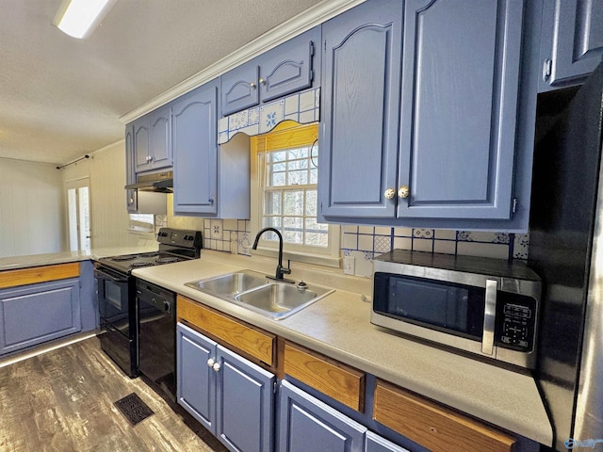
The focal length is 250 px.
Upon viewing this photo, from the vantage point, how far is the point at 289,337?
1039 millimetres

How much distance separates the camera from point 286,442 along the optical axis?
3.47 ft

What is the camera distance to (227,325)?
128cm

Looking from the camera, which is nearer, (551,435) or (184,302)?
(551,435)

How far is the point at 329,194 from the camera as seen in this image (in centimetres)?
120

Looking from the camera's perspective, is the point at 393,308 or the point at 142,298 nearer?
the point at 393,308

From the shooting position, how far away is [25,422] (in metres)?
1.62

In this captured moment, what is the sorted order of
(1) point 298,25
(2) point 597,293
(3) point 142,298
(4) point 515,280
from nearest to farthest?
(2) point 597,293 → (4) point 515,280 → (1) point 298,25 → (3) point 142,298

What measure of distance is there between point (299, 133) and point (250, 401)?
1.57 m

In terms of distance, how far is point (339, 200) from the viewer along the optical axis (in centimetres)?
116

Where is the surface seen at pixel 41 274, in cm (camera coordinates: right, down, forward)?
(-235, 44, 230)

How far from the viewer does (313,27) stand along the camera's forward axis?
1.23 metres

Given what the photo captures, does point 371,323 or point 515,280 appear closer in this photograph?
point 515,280

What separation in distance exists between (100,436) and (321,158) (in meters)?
2.06

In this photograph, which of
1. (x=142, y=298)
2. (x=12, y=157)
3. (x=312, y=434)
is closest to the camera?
(x=312, y=434)

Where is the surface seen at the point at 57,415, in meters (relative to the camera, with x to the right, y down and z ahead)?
(-1.60, 1.25, 1.67)

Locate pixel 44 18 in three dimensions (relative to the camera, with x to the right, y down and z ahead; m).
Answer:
(-1.25, -1.01, 1.24)

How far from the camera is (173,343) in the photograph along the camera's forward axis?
63.7 inches

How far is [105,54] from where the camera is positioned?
1.54 m

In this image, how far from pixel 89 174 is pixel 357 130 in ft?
17.1

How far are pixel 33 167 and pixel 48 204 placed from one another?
775mm

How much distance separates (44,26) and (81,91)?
2.87 ft

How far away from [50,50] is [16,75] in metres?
0.59
